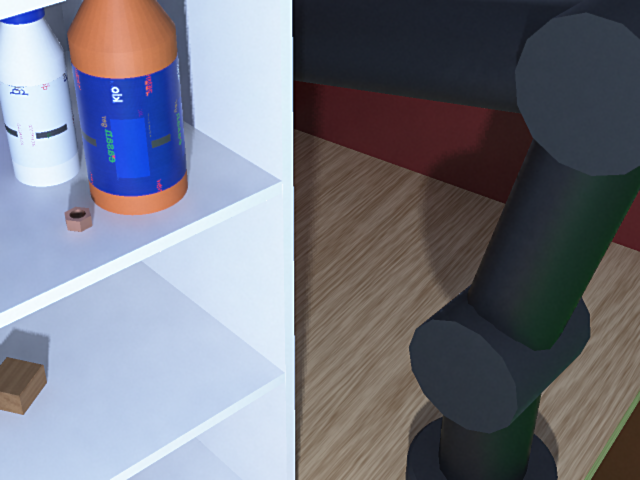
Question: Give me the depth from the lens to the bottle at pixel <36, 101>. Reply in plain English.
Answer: Roughly 666 millimeters from the viewpoint.

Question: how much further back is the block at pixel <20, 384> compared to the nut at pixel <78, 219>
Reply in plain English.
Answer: Looks like 120 millimeters.

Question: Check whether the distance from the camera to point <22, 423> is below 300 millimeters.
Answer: no

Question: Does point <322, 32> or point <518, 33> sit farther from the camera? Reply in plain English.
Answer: Point <322, 32>, by depth.

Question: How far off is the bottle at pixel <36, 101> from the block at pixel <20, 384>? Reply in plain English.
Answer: Just about 234 millimeters.

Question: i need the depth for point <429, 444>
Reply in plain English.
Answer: 970 millimeters.

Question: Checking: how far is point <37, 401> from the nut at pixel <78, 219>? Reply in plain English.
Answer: Looks like 204 millimeters.

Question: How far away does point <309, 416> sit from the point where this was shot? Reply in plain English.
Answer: Approximately 1047 millimeters.

